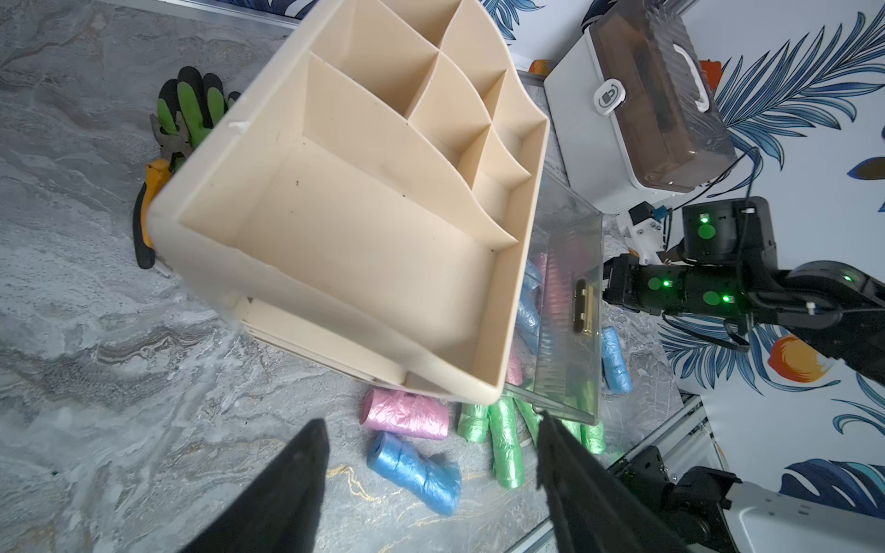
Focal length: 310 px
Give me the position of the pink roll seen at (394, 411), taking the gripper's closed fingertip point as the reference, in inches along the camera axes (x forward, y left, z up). (10.2, 1.9, -4.4)
